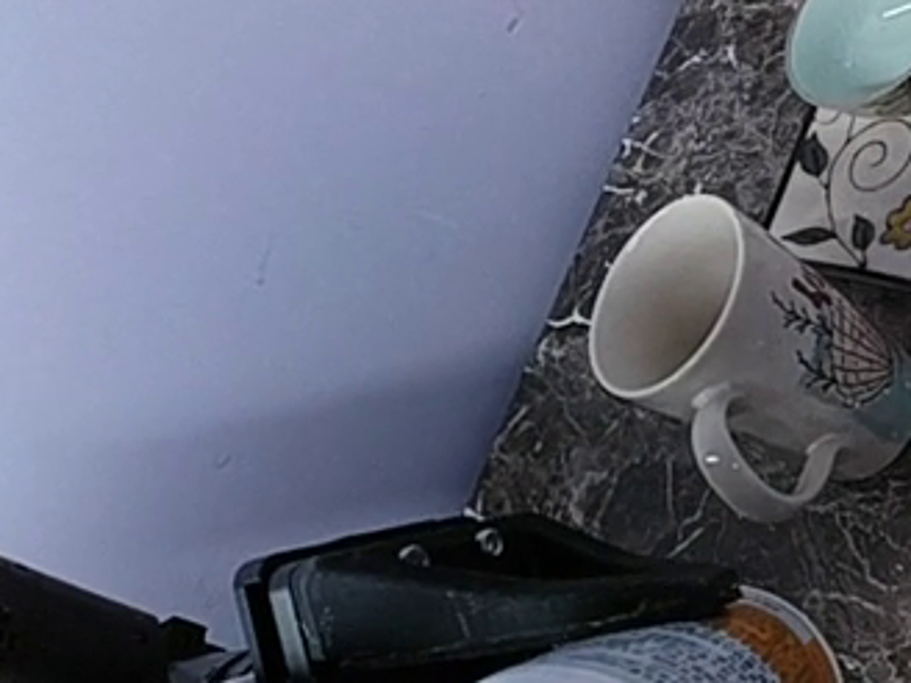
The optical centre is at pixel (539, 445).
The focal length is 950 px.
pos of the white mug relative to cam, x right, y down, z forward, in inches (2.7, -1.6, 13.7)
